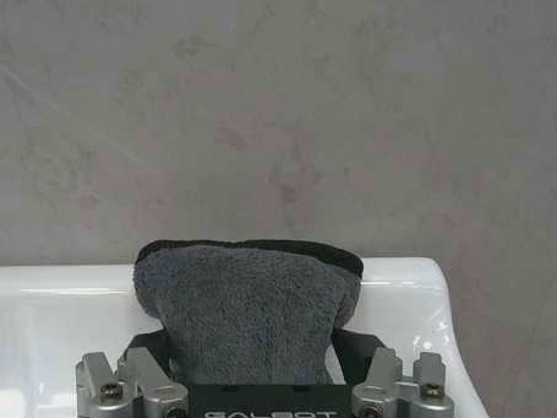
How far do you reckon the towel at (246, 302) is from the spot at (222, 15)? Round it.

5 inches

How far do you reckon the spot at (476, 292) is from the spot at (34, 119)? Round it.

10 inches

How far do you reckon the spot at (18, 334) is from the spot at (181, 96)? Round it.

6 inches

